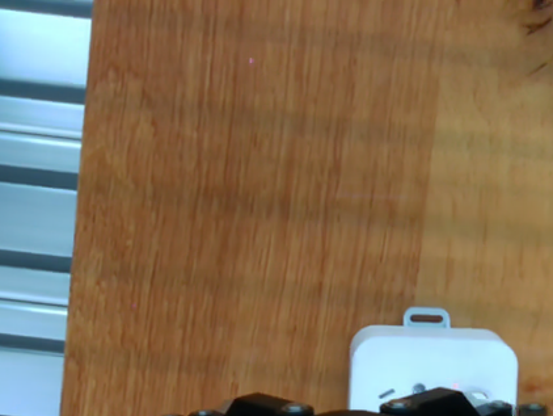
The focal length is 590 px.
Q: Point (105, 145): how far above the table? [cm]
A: 0.0
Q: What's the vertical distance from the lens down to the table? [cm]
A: 28.3
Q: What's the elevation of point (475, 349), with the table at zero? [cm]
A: 2.8
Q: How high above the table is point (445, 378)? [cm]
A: 2.8
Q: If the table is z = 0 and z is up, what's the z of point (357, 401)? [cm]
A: 2.8
